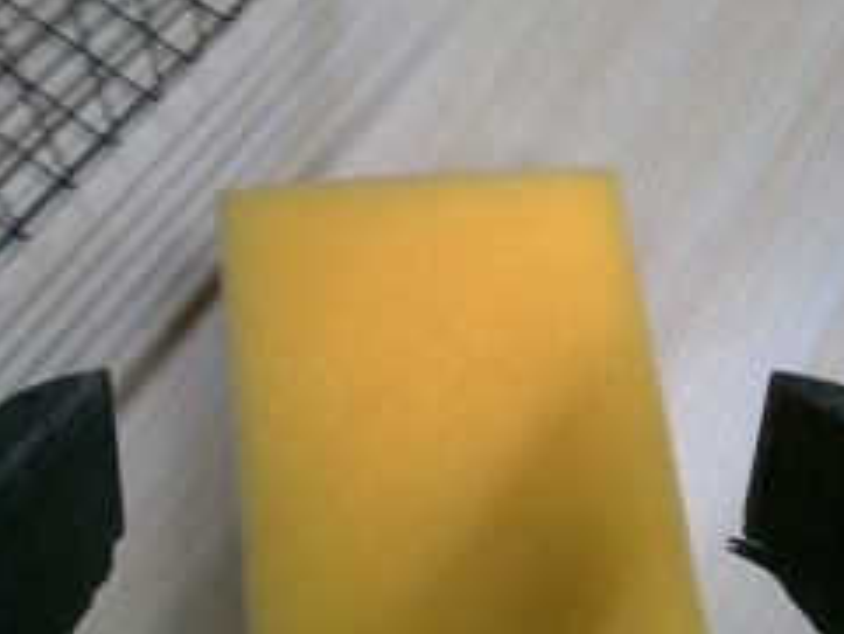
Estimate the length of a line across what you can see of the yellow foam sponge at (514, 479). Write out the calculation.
Real span ≈ 6.6 cm
Edges: (243, 497), (669, 469)
Span in pixels = sqrt((669 - 243)^2 + (497 - 469)^2) = 427 px
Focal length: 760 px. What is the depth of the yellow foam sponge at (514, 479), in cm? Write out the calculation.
Distance = focal length * real span / span in pixels = 760 * 6.6 / 427 = 11.7 cm
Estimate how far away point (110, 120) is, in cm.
15.7
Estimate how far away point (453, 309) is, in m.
0.122
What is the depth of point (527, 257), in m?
0.126
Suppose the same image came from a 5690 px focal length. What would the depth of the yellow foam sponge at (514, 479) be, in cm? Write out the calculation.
Distance = focal length * real span / span in pixels = 5690 * 6.6 / 427 = 87.9 cm
